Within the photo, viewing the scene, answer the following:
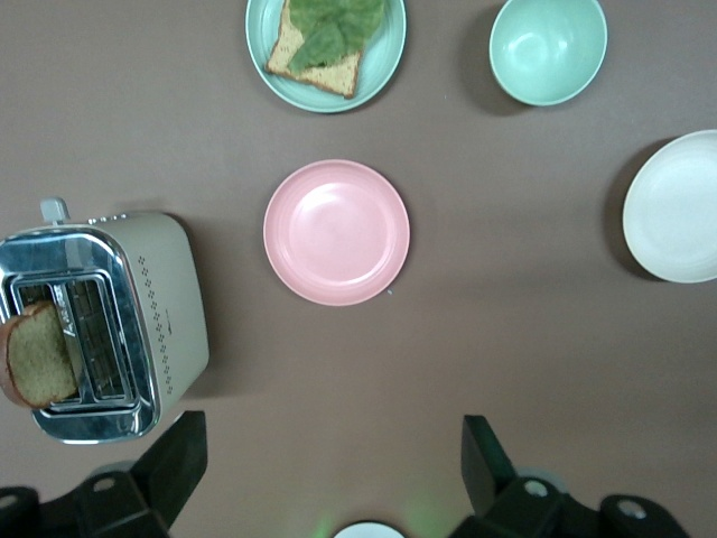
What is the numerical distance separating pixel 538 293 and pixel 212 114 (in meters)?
0.513

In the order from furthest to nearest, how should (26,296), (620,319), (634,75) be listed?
(620,319), (634,75), (26,296)

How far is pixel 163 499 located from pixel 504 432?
0.640 meters

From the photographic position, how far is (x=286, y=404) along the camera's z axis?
0.670 m

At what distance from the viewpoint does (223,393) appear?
669 millimetres

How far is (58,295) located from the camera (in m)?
0.461

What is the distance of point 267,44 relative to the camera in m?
0.544

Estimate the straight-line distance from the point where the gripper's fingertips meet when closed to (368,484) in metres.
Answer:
0.599

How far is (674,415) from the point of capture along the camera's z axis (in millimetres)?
651

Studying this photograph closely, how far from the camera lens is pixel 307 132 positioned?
1.905 ft

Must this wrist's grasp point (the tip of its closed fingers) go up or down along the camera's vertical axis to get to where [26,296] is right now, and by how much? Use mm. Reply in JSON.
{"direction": "up", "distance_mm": 38}

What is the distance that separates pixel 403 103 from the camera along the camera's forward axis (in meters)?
0.568

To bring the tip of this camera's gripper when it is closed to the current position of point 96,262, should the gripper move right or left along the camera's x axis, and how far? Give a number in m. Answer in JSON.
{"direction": "left", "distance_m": 0.267}

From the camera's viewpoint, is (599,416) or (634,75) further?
(599,416)

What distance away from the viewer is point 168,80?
57.0 cm

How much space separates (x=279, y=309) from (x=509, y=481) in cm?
54.8

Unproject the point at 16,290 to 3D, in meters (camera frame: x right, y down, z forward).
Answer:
(-0.366, 0.018, 0.455)

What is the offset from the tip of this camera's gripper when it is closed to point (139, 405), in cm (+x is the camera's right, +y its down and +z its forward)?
(-24.5, 8.8, 32.9)

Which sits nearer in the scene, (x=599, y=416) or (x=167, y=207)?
(x=167, y=207)

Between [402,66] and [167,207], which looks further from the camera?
[167,207]

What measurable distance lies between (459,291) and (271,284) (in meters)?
0.271

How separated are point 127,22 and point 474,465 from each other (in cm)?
66.3

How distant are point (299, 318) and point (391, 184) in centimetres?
23.4

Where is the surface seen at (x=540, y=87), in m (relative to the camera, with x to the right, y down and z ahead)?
(0.224, -0.233, 0.542)

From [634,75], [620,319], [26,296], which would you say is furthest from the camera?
[620,319]

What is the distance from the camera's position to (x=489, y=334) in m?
0.633

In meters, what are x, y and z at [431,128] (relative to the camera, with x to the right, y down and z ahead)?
(0.092, -0.193, 0.574)
